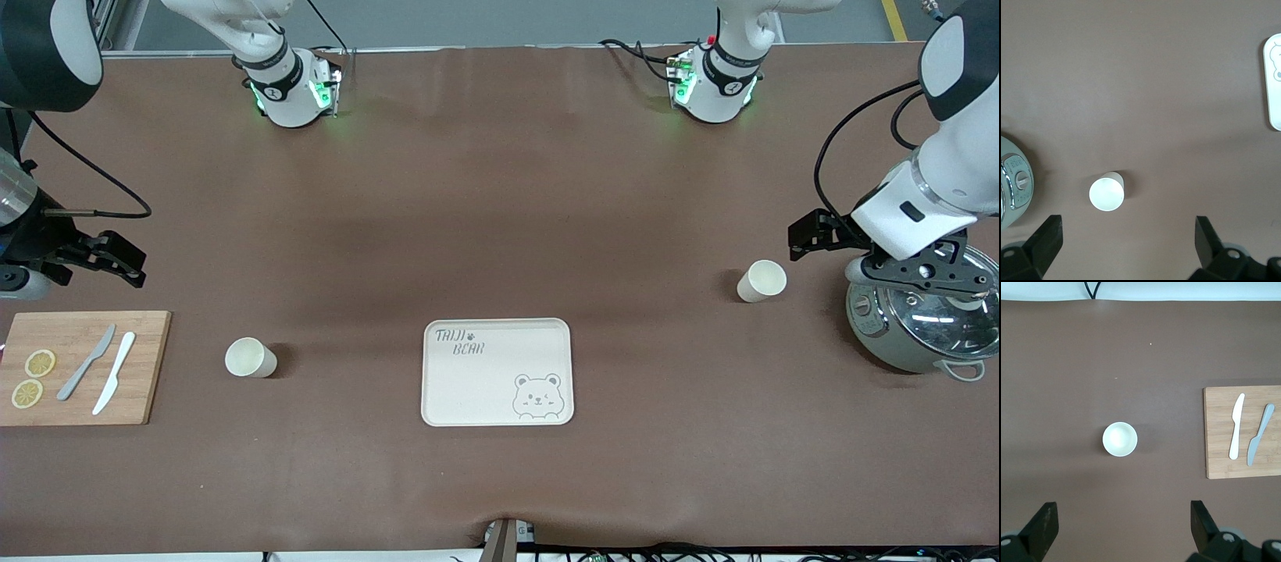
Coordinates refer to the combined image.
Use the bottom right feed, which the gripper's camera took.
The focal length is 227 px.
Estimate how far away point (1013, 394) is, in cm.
56.1
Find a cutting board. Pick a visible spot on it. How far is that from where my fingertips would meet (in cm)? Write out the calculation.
Where the fingertips would meet: pixel (1123, 505), depth: about 16.4 cm
Cutting board: pixel (1265, 430), depth: about 58.7 cm
Forward = object depth - fingertip depth = 58.7 - 16.4 = 42.3 cm
Right of the fingertips: about 34.2 cm
Down from the fingertips: about -3.8 cm
Straight-line distance = sqrt(forward^2 + right^2 + down^2) = sqrt(42.3^2 + 34.2^2 + (-3.8)^2) = 54.5 cm
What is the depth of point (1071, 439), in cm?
57.0
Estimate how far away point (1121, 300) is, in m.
0.581
